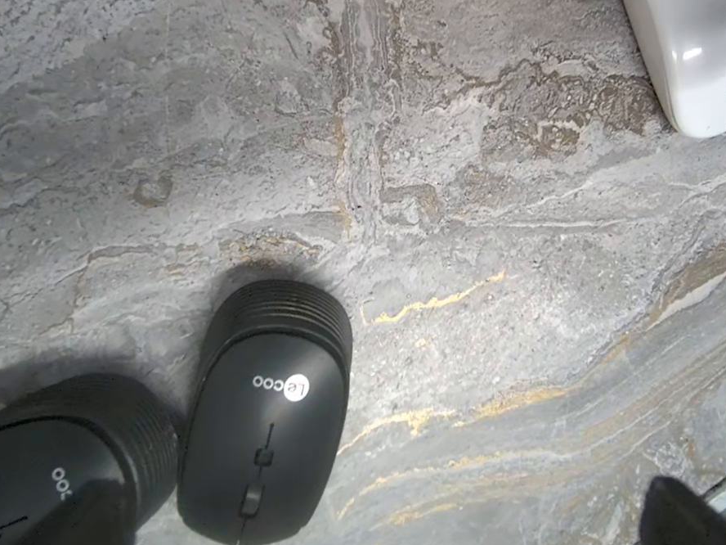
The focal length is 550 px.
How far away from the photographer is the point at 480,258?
248mm

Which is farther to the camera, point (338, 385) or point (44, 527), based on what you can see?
point (338, 385)

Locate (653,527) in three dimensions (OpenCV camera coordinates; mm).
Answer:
(51, 41, 100)

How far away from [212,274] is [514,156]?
0.459 ft

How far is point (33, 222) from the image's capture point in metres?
0.208

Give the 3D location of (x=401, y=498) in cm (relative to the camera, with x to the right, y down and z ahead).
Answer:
(1.8, 9.3, 25.8)

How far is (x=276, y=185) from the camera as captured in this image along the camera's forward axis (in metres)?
0.224

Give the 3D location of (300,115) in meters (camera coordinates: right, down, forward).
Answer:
(-0.025, -0.061, 0.222)

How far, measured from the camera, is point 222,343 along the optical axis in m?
0.203

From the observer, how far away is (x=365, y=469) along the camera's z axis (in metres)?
0.252

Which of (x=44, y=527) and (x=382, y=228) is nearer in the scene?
(x=44, y=527)

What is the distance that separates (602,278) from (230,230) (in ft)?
0.575

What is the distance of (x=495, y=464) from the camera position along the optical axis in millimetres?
266

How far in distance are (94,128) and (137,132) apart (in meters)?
0.015

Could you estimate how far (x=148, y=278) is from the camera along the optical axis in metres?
0.220

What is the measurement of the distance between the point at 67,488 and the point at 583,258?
0.738 ft

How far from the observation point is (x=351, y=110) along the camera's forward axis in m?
0.226

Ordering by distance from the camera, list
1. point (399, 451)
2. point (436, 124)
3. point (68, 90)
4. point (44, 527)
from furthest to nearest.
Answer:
point (399, 451) > point (436, 124) > point (68, 90) > point (44, 527)

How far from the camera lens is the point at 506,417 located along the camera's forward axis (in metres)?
0.263

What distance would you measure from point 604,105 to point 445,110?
0.081m

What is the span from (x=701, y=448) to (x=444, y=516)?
0.144m

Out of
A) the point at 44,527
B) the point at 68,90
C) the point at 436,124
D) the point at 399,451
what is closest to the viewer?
the point at 44,527
